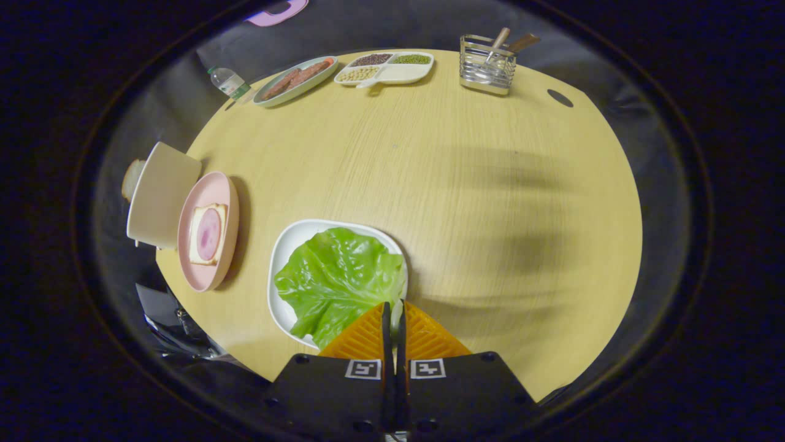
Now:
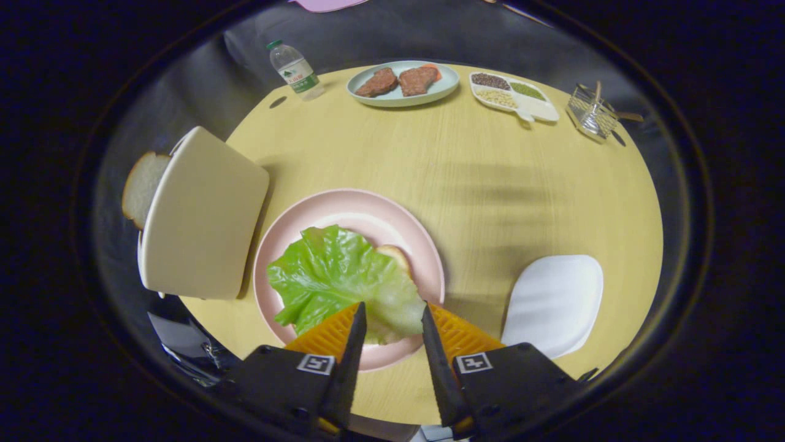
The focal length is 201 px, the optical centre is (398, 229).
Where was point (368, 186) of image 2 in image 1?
[235, 171]
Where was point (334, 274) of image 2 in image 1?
moved
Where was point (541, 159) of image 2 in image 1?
[366, 124]
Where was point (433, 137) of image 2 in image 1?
[281, 127]
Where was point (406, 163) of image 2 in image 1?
[256, 151]
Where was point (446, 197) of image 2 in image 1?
[265, 173]
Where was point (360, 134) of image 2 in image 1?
[248, 132]
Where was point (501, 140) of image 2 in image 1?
[331, 116]
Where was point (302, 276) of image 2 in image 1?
moved
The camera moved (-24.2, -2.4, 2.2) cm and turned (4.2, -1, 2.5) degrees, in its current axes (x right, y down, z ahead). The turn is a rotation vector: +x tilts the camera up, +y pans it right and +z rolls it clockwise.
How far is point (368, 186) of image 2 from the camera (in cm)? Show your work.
Same point in image 1: (235, 171)
Lens distortion: too large to triangulate
Depth ≈ 23.6 cm
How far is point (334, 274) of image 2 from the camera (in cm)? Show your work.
Same point in image 1: it moved, so can't triangulate
Depth ≈ 18.0 cm
